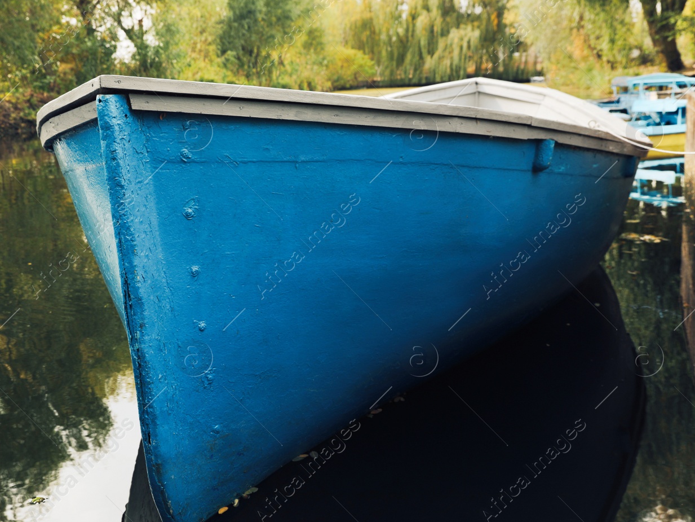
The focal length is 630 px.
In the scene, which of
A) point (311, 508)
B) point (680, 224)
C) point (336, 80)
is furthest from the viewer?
point (336, 80)

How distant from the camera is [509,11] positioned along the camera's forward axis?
2562 centimetres

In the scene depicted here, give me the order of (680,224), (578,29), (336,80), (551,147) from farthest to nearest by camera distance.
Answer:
(336,80) > (578,29) > (680,224) > (551,147)

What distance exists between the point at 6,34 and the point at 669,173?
68.2 feet

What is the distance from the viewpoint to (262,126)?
2.25 m

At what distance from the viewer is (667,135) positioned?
15.0 metres

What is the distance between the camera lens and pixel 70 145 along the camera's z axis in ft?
8.80

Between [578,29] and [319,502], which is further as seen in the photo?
[578,29]

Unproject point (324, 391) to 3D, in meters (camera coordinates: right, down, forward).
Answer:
(-0.10, 0.57, 2.77)

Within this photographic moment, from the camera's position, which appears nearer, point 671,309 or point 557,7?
point 671,309

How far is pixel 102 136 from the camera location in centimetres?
200

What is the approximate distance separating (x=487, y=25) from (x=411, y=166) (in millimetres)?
24809

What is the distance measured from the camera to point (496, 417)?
336 centimetres

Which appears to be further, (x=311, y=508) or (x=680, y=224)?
(x=680, y=224)

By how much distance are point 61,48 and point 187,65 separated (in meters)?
5.14

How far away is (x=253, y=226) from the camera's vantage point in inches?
91.8

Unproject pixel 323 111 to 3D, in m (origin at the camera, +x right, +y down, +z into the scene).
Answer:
(-0.09, -0.56, 2.35)

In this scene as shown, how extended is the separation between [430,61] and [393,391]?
23365mm

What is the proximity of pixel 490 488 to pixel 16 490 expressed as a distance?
204cm

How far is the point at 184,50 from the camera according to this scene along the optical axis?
2579 cm

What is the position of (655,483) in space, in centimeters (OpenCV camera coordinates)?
(132, 95, 283)

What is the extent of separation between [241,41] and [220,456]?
28.1 metres

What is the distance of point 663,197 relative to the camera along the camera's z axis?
371 inches
